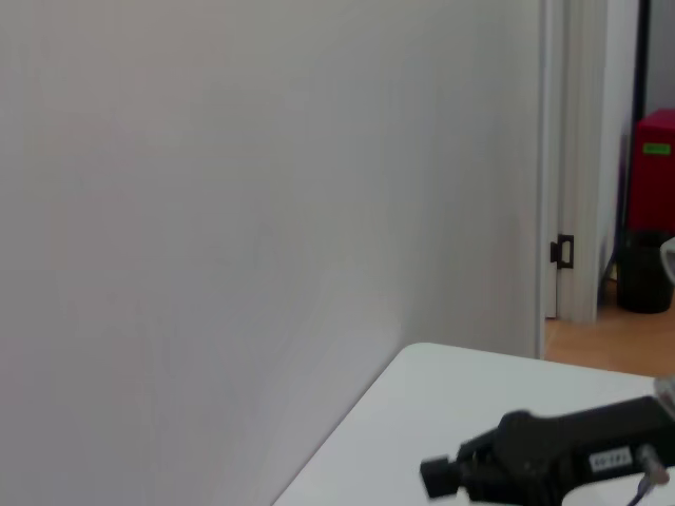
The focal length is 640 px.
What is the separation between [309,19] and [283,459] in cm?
37.7

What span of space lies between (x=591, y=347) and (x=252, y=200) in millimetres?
2070

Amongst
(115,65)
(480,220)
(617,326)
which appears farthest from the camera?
(617,326)

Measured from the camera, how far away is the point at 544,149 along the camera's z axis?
1.42 meters

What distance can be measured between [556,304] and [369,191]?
6.575 ft

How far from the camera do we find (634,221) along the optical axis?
277.0 centimetres

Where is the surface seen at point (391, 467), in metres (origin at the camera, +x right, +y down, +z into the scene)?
(0.055, 0.191, 0.585)

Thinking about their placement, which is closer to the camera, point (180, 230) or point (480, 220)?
point (180, 230)

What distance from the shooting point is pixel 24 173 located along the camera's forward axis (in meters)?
0.32

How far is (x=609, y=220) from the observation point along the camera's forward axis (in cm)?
253.1

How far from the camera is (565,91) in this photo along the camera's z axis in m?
2.21

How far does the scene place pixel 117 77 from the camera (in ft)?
1.18

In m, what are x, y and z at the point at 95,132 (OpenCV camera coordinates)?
(-0.128, -0.068, 0.351)

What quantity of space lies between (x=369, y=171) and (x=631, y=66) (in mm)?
2366

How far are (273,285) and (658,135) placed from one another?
2.50m

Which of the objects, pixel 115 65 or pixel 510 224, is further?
pixel 510 224

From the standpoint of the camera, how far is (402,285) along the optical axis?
0.77 metres

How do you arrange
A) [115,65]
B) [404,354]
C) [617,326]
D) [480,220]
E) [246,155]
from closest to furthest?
[115,65] < [246,155] < [404,354] < [480,220] < [617,326]

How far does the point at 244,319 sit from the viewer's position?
494mm

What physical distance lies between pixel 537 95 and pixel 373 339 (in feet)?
2.74

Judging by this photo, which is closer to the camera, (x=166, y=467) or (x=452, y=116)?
(x=166, y=467)

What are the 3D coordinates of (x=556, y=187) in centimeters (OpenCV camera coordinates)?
(81.1, -25.2, 233.2)

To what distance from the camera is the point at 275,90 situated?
0.50 meters
